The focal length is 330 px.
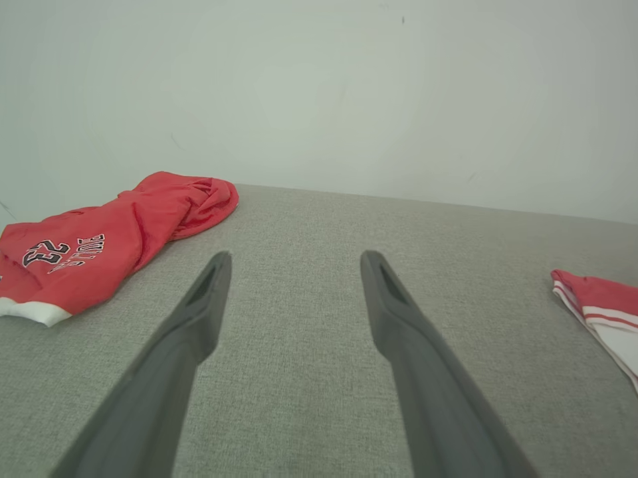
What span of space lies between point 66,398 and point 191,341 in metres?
0.176

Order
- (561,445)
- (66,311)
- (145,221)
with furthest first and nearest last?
1. (145,221)
2. (66,311)
3. (561,445)

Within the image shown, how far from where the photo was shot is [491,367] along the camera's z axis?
223 millimetres

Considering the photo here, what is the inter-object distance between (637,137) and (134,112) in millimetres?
927

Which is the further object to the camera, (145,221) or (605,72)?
(605,72)

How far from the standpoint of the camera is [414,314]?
8.2cm

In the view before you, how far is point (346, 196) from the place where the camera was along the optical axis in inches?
18.16

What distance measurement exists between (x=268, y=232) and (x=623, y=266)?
1.247 ft

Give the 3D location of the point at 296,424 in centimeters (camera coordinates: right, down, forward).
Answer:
(-1.3, 10.9, 18.1)

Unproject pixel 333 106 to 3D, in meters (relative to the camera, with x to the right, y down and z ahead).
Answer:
(0.026, -0.237, 0.587)

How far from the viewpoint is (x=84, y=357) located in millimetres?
200

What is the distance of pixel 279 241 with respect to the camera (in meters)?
0.332

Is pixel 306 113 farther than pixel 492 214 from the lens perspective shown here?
Yes

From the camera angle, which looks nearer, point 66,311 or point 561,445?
point 561,445

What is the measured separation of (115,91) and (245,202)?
40.2cm

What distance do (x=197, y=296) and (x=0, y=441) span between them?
18.9cm

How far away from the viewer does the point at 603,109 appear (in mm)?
578

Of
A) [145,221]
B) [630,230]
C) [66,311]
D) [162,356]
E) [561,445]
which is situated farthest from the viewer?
[630,230]

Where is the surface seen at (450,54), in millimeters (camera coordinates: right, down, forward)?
(216, -304, 548)

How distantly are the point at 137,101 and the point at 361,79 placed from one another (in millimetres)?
417

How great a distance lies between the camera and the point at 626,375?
0.227 m

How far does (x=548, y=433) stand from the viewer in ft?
0.621

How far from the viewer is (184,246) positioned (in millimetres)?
315
